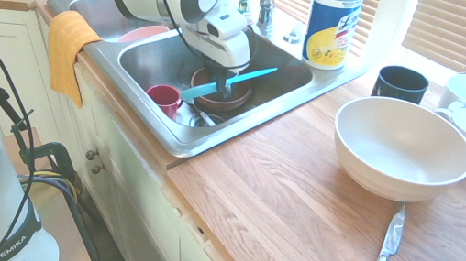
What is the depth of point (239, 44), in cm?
69.0
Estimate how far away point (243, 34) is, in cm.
69.7
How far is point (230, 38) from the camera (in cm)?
68.1
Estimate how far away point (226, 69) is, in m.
0.801
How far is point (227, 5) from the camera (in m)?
0.705
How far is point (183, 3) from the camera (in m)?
0.581
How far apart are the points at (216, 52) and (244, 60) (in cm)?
6.6
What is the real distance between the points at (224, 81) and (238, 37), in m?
0.159
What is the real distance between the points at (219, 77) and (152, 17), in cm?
23.7
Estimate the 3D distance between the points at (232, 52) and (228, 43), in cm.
1.9
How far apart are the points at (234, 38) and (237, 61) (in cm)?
4.5
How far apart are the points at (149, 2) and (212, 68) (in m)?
0.261
